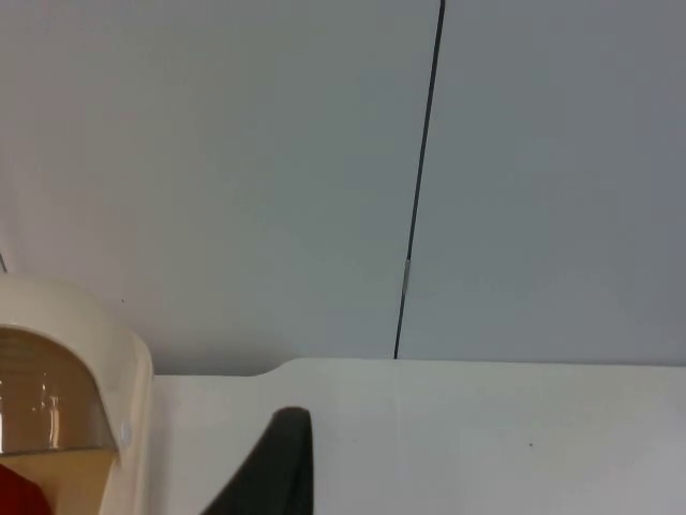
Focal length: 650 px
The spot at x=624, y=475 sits 0.65 meters from the camera.
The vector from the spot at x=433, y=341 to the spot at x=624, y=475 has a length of 0.23 meters.
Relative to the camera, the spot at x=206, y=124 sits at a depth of 0.55 meters.
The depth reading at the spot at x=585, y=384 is 0.74 meters.
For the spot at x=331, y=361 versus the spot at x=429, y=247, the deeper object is the spot at x=331, y=361.
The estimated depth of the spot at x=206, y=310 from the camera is 0.70 meters.
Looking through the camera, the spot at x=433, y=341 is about 0.74 meters away.
